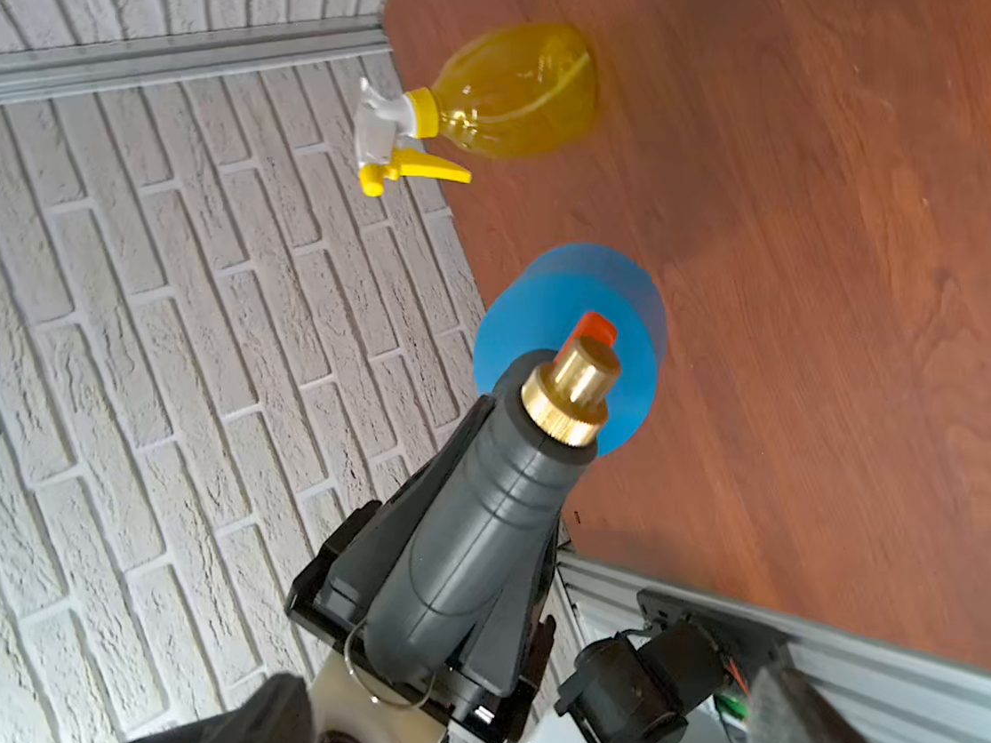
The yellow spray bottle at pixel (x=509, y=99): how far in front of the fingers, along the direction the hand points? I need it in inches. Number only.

16.4

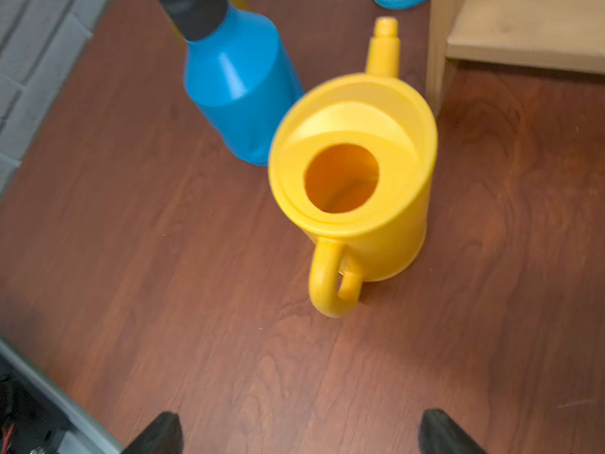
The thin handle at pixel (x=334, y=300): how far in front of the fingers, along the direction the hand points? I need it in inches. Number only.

3.8

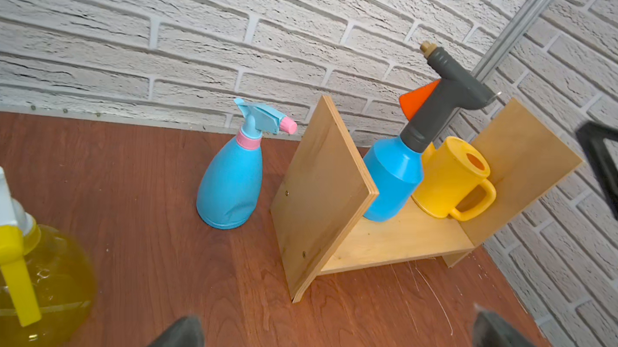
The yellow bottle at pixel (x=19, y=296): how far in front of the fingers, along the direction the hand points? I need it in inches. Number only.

2.5

